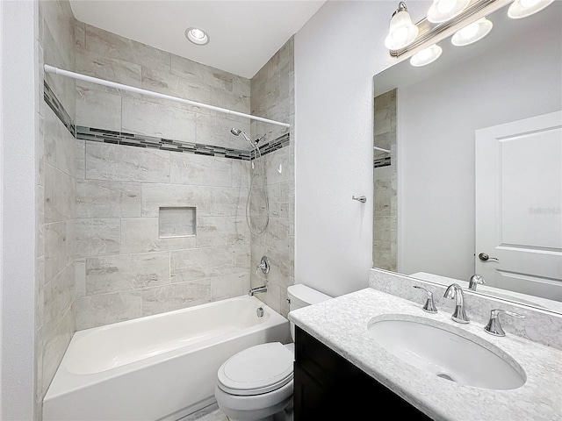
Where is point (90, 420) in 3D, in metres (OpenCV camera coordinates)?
(-0.95, 1.05, 1.19)

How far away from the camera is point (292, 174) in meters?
1.83

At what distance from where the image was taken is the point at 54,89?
1.23 metres

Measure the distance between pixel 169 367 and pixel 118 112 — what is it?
1.84 metres

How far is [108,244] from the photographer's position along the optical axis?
5.98 feet

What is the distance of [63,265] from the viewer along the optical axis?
4.64 feet

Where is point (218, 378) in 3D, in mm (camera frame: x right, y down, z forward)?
(-310, 831, 1183)

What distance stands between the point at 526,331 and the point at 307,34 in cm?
197

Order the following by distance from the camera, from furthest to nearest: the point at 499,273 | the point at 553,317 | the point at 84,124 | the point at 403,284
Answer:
the point at 84,124
the point at 403,284
the point at 499,273
the point at 553,317

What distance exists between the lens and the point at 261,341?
5.65 feet

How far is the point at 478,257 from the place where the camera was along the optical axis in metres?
0.89

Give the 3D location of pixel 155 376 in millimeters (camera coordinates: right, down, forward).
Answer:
(-705, 937, 1348)

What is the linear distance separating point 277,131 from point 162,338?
1.98 m

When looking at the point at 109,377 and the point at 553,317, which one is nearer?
the point at 553,317

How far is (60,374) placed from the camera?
4.10 feet

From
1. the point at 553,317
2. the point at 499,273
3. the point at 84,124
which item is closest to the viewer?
the point at 553,317

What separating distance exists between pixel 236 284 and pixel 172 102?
1.77 metres

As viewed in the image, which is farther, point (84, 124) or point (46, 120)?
point (84, 124)

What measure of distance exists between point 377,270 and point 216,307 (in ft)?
5.23

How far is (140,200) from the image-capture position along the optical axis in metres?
1.93

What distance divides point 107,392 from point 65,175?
4.06 feet

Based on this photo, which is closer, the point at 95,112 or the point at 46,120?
the point at 46,120

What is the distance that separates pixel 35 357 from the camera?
1.00 metres
